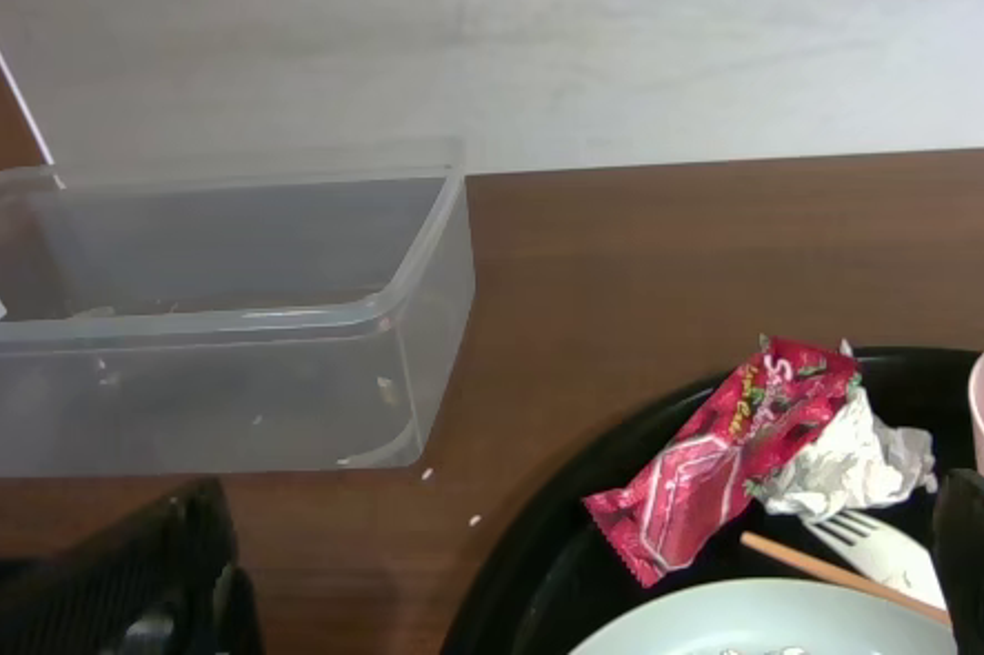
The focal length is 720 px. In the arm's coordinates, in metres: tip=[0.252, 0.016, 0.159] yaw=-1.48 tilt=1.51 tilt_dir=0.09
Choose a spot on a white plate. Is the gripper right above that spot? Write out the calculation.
White plate: pixel (751, 618)
Spot straight below the gripper: below the picture
Offset right in the picture ≈ 0.044 m
Offset up in the picture ≈ 0.088 m
Picture right, in the arm's axes = (cos(yaw), sin(yaw)) = (cos(-1.48), sin(-1.48)) = (0.091, -0.996)
Picture up, in the arm's axes = (-sin(yaw), cos(yaw)) = (0.996, 0.091)
Move = offset right × picture right + offset up × picture up = 0.044 × (0.091, -0.996) + 0.088 × (0.996, 0.091) = (0.092, -0.036) m
Target = tip + move = (0.252, 0.016) + (0.092, -0.036) = (0.344, -0.020) m
Length of the move = √(0.092² + (-0.036)²) = 0.099 m
Lined up (within 0.02 m)? 0.099 ≥ 0.02, so no
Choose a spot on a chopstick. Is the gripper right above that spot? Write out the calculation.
Chopstick: pixel (816, 567)
Spot straight below the gripper: below the picture
Offset right in the picture ≈ 0.071 m
Offset up in the picture ≈ 0.106 m
Picture right, in the arm's axes = (cos(yaw), sin(yaw)) = (cos(-1.48), sin(-1.48)) = (0.091, -0.996)
Picture up, in the arm's axes = (-sin(yaw), cos(yaw)) = (0.996, 0.091)
Move = offset right × picture right + offset up × picture up = 0.071 × (0.091, -0.996) + 0.106 × (0.996, 0.091) = (0.112, -0.061) m
Target = tip + move = (0.252, 0.016) + (0.112, -0.061) = (0.364, -0.045) m
Length of the move = √(0.112² + (-0.061)²) = 0.128 m
Lined up (within 0.02 m)? 0.128 ≥ 0.02, so no
